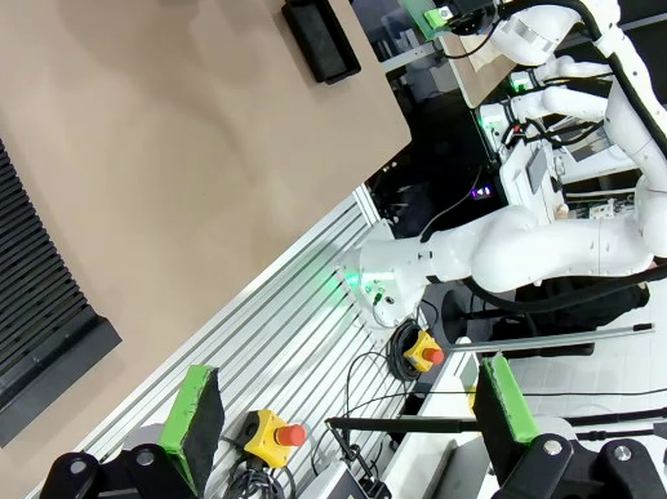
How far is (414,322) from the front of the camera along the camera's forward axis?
1.197 metres

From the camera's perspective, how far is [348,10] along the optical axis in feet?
3.215

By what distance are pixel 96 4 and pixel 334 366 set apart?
0.809m

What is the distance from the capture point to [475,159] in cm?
201.9

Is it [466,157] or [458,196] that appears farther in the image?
[458,196]

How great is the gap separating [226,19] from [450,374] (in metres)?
1.042

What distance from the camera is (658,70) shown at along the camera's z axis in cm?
362.1

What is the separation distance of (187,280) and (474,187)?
2316mm

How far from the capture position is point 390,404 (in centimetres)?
110.6

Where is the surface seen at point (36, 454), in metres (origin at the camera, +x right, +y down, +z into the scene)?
(-0.313, 0.215, 0.389)

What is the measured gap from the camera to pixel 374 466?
1.004 meters

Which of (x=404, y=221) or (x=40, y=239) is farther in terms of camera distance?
(x=404, y=221)

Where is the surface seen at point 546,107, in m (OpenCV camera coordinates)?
(0.895, -0.599, 1.773)

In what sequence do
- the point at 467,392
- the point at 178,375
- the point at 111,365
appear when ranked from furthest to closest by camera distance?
the point at 467,392 → the point at 178,375 → the point at 111,365

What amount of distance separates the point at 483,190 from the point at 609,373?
1.773 m

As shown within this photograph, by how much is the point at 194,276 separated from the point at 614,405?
3.150 meters

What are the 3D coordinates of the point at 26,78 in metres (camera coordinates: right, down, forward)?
(-0.361, -0.198, 0.439)

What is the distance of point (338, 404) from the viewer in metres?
0.967

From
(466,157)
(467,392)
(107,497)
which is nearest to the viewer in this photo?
(107,497)

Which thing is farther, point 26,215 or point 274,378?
point 274,378

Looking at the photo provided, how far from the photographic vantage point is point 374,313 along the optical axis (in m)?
1.057

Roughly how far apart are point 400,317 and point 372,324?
73mm

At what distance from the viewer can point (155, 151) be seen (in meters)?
0.570
